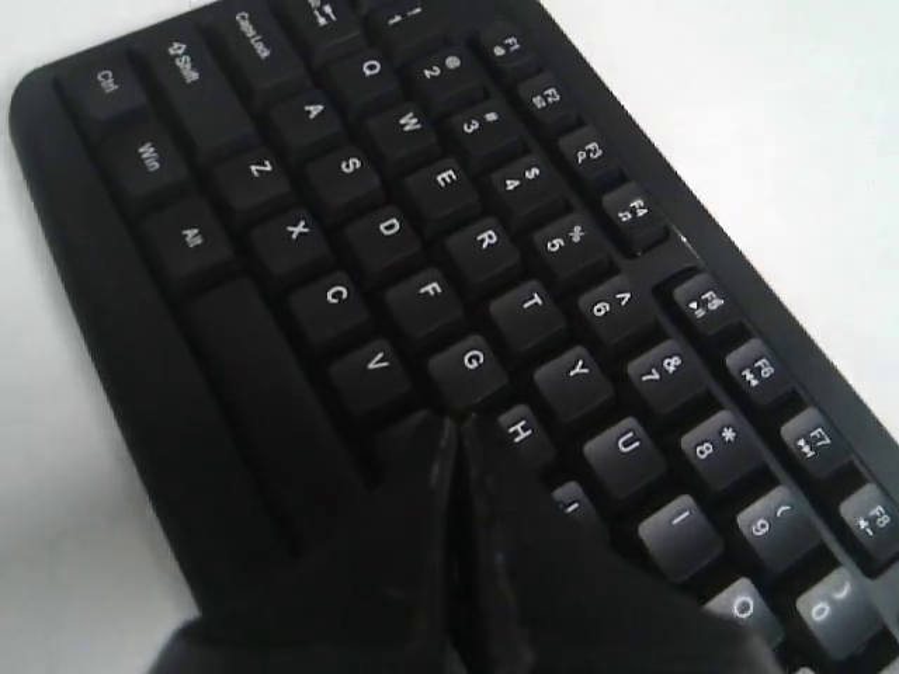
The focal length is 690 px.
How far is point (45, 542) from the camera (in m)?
0.15
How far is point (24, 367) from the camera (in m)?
0.16
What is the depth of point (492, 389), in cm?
15.0
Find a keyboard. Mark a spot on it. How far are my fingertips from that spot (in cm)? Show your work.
Where the fingertips would meet: pixel (457, 504), depth ≈ 12.0 cm
Keyboard: pixel (423, 211), depth ≈ 16.4 cm
Ahead = object depth − fingertip depth = 16.4 − 12.0 = 4.4 cm
Right of the fingertips ≈ -0.8 cm
Down from the fingertips ≈ -5.7 cm
Straight-line distance = √(ahead² + right² + down²) = √(4.4² + (-0.8)² + (-5.7)²) = 7.2 cm
